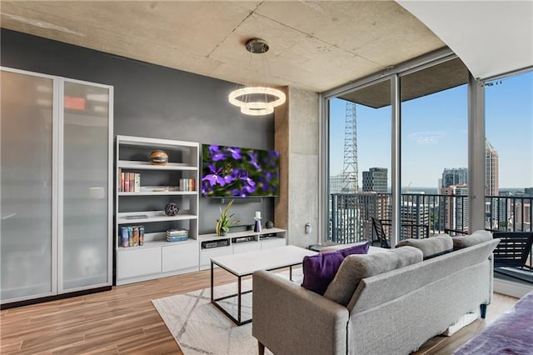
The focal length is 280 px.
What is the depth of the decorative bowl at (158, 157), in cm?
383.0
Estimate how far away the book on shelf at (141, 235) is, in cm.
375.6
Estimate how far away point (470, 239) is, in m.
2.253
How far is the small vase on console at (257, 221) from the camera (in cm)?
470.3
